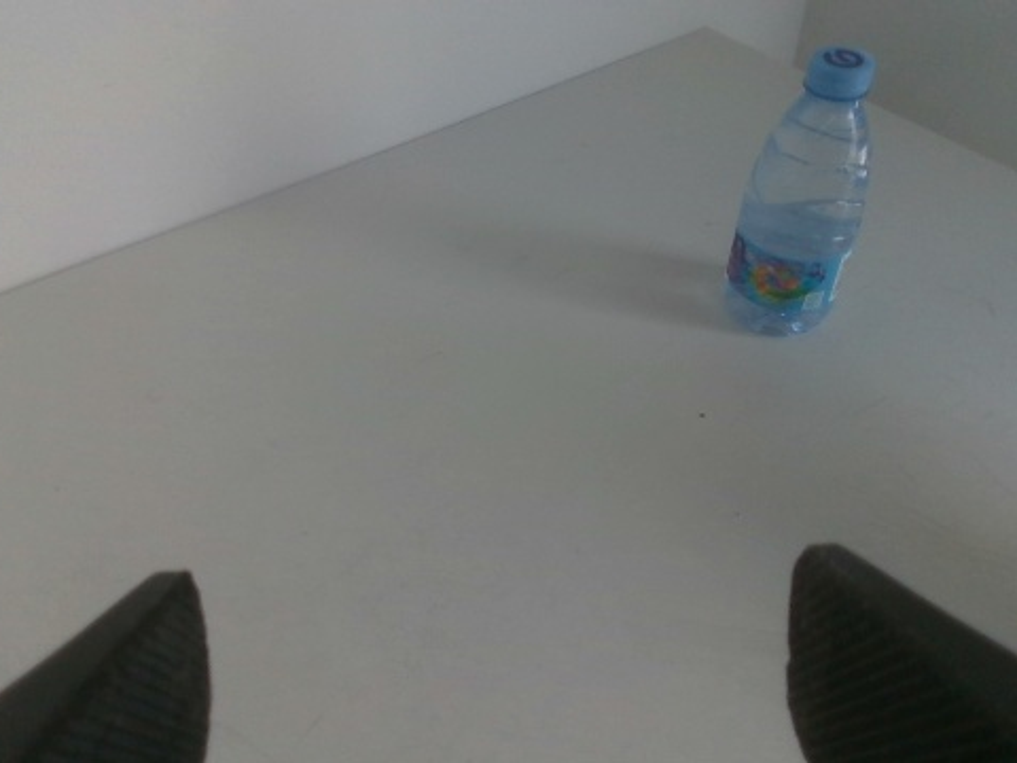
Tell me the actual length of the far-off bottle. [mm]
165
What's the depth of the far-off bottle in this frame? [mm]
513
Jaw opening for the far-off bottle? [mm]
63
